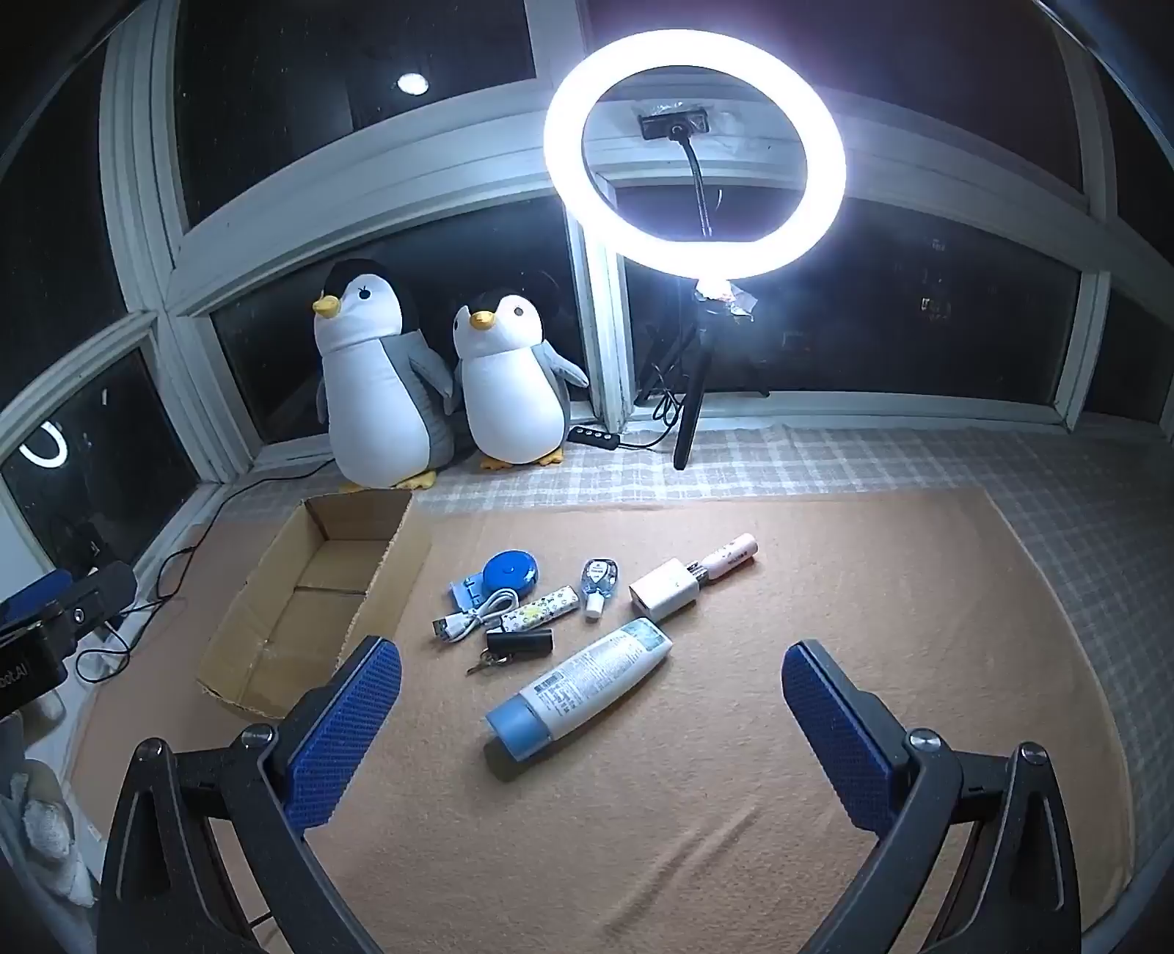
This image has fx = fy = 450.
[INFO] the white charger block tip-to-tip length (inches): 2
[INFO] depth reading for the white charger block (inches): 14
